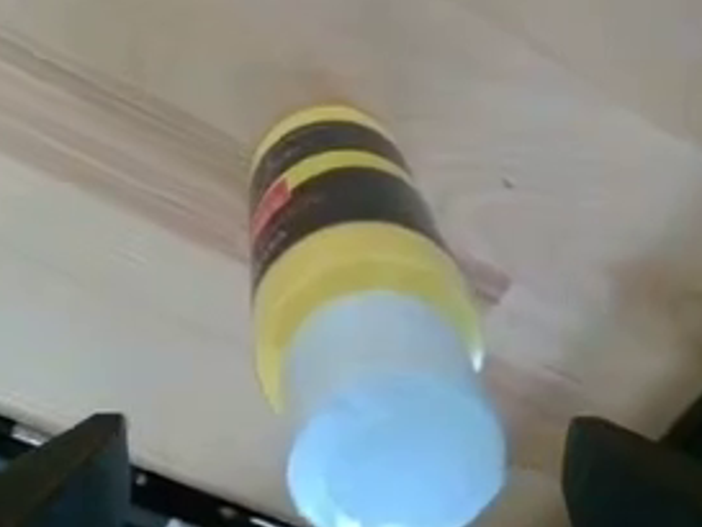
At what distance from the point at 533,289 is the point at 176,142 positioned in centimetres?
9.1

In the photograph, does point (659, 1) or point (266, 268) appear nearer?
point (266, 268)

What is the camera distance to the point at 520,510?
239 mm

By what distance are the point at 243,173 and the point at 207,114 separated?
15 millimetres

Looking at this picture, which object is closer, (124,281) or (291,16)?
(291,16)

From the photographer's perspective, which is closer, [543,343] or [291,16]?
[291,16]

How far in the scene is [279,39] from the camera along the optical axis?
0.172m

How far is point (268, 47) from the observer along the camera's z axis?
0.172m

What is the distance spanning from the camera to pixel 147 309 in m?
0.197

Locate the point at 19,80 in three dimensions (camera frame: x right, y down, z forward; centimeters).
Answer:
(-6.9, -3.8, 16.9)

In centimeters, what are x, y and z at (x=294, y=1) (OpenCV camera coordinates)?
(-1.2, -5.2, 16.9)

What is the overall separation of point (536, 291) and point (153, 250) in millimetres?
92

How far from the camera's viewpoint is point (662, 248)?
204mm

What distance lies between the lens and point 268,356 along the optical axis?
11.5 centimetres

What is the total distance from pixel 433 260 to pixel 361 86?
70 millimetres

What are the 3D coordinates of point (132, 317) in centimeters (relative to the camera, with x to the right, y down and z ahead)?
(-5.3, 1.3, 19.8)

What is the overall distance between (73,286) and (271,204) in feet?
0.241

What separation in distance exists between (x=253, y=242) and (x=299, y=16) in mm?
54

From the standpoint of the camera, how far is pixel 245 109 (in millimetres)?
177

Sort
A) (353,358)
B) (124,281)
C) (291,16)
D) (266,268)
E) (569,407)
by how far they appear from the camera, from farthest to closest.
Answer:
(569,407)
(124,281)
(291,16)
(266,268)
(353,358)

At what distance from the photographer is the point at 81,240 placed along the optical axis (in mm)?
187

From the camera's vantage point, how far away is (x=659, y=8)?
178 millimetres

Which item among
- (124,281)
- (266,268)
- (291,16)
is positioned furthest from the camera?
(124,281)
